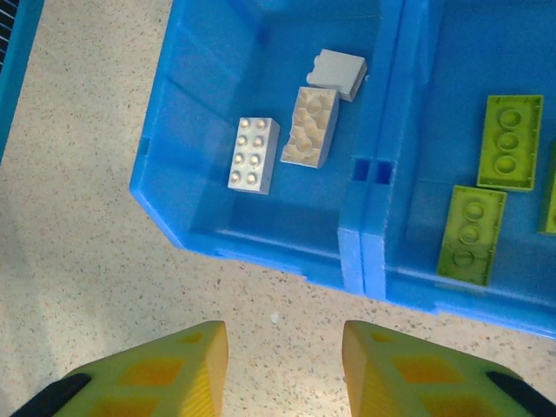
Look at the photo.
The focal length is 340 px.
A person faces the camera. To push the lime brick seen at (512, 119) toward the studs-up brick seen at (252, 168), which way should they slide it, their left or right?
right

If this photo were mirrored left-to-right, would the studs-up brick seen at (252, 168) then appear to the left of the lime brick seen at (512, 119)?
no

